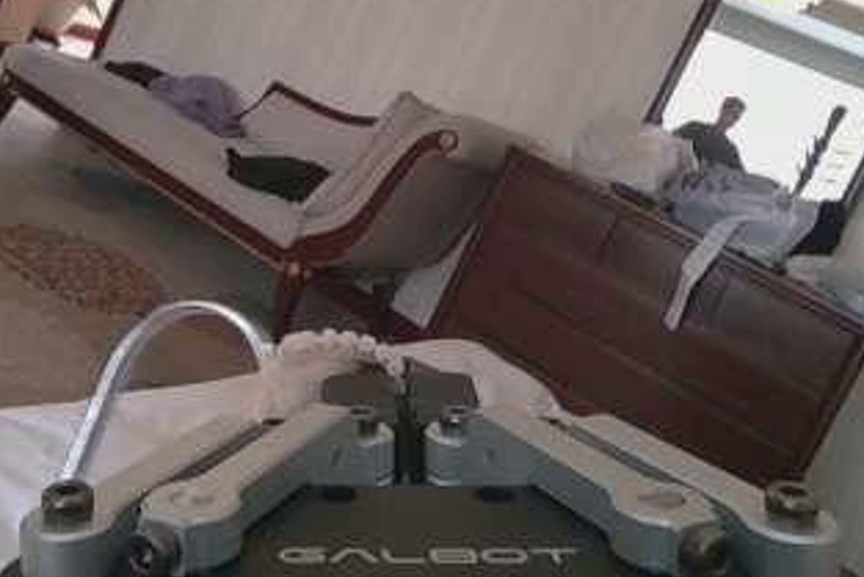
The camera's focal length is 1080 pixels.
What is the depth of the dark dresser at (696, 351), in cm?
306.2
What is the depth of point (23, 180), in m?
3.883
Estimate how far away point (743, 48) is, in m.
3.519
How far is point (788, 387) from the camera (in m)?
2.945
